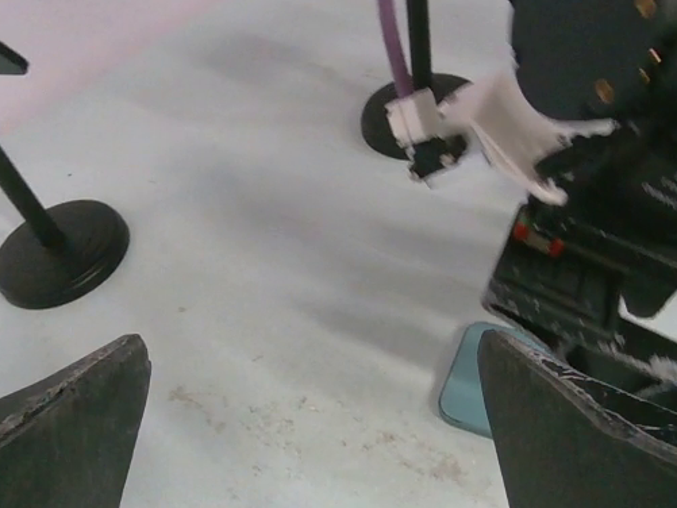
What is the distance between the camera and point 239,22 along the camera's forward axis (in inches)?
28.78

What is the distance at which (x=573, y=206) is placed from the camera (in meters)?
0.241

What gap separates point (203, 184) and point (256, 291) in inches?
5.74

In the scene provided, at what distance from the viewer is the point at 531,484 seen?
112mm

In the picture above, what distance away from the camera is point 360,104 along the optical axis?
561 mm

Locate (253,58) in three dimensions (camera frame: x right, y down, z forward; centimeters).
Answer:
(-9.7, -22.1, 66.3)

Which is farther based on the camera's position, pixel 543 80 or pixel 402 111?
pixel 402 111

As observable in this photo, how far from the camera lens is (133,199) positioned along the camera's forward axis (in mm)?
518

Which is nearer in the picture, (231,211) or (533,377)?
(533,377)

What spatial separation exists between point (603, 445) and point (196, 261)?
396 millimetres

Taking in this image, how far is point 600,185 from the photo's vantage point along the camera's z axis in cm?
23.0

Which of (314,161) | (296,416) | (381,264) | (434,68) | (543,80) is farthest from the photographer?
(434,68)

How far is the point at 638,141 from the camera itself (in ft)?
0.697

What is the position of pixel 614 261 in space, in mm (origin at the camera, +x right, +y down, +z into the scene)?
(112, 3, 241)

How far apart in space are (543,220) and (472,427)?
0.445 feet

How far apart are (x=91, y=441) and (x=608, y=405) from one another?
95 millimetres

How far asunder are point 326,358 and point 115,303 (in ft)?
0.575

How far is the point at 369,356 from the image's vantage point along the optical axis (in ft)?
1.201

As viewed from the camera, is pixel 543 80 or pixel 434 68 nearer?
pixel 543 80

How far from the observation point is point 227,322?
40.2 centimetres

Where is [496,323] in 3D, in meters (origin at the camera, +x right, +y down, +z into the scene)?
(0.100, 0.044, 0.370)

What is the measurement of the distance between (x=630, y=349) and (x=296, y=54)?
0.525 meters

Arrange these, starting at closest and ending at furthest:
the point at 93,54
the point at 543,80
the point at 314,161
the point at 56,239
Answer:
the point at 543,80 < the point at 56,239 < the point at 314,161 < the point at 93,54
